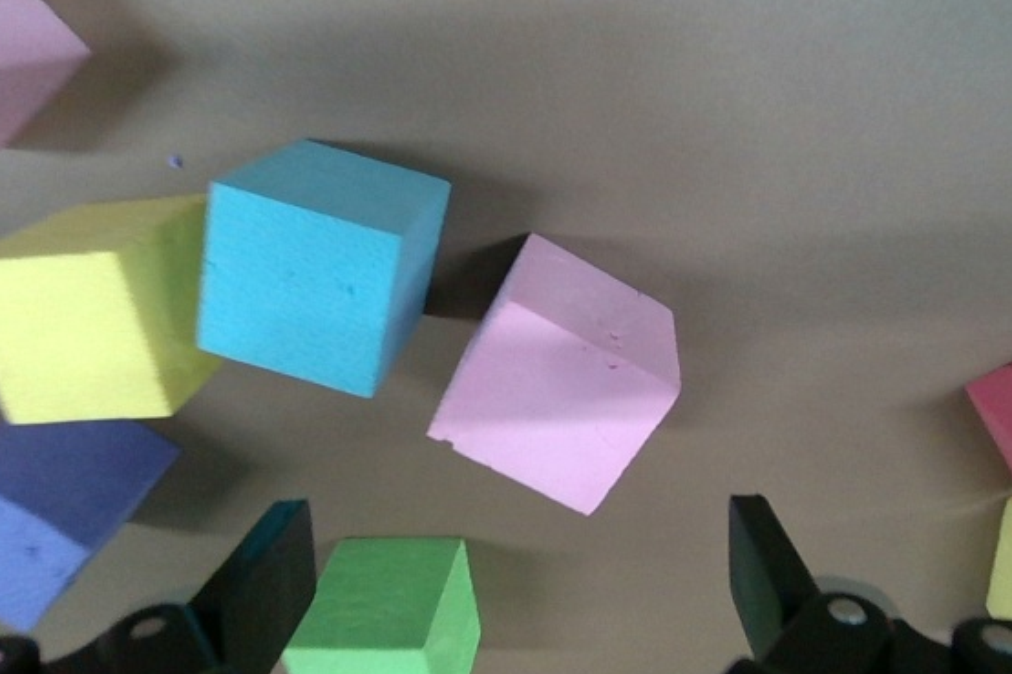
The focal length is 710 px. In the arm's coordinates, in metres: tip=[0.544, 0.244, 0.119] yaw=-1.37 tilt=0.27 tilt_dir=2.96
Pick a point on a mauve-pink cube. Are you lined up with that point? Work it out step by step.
Mauve-pink cube: at (567, 382)
Spot straight below the gripper: (551, 369)
Error right in the image ≈ 0.005 m
Error up in the image ≈ -0.004 m
Image right, in the arm's axes = (cos(yaw), sin(yaw)) = (cos(-1.37), sin(-1.37)) = (0.199, -0.980)
Image up, in the arm's axes = (-sin(yaw), cos(yaw)) = (0.980, 0.199)
Move = error right × image right + error up × image up = 0.005 × (0.199, -0.980) + (-0.004) × (0.980, 0.199) = (-0.003, -0.006) m
New position = tip + move = (0.544, 0.244) + (-0.003, -0.006) = (0.541, 0.238) m
Length of the move = √((-0.003)² + (-0.006)²) = 0.007 m
Lined up (within 0.02 m)? 0.007 < 0.02, so yes
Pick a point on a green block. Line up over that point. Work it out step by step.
Green block: at (391, 618)
Spot straight below the gripper: (551, 369)
Error right in the image ≈ -0.070 m
Error up in the image ≈ -0.128 m
Image right, in the arm's axes = (cos(yaw), sin(yaw)) = (cos(-1.37), sin(-1.37)) = (0.199, -0.980)
Image up, in the arm's axes = (-sin(yaw), cos(yaw)) = (0.980, 0.199)
Move = error right × image right + error up × image up = -0.070 × (0.199, -0.980) + (-0.128) × (0.980, 0.199) = (-0.139, 0.043) m
New position = tip + move = (0.544, 0.244) + (-0.139, 0.043) = (0.405, 0.287) m
Length of the move = √((-0.139)² + 0.043²) = 0.145 m
Lined up before moving (within 0.02 m)? 0.145 ≥ 0.02, so no
